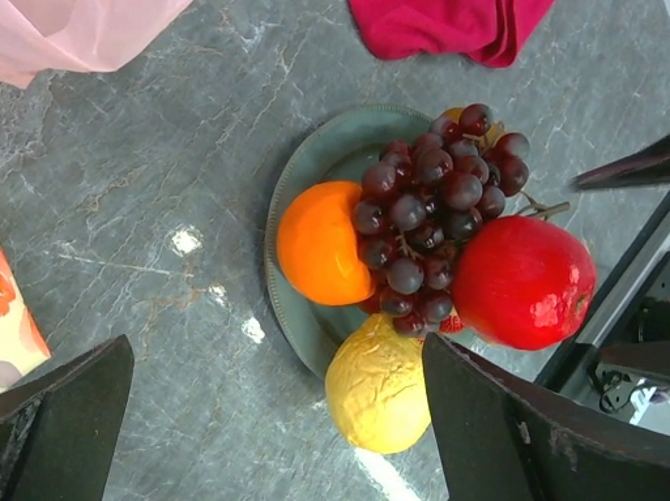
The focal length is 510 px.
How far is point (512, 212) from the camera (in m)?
0.47
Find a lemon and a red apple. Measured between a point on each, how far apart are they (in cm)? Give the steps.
Lemon: pixel (374, 380), depth: about 31.2 cm
Red apple: pixel (525, 278), depth: about 27.3 cm
Gap in the image plane: about 9.7 cm
Depth gap = 31.2 - 27.3 = 3.9 cm
Straight-line distance = sqrt(gap in the image plane^2 + depth gap^2) = sqrt(9.7^2 + 3.9^2) = 10.5 cm
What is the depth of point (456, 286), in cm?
29.7
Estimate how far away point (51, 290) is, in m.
0.30
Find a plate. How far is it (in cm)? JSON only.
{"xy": [345, 145], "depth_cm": 36.9}
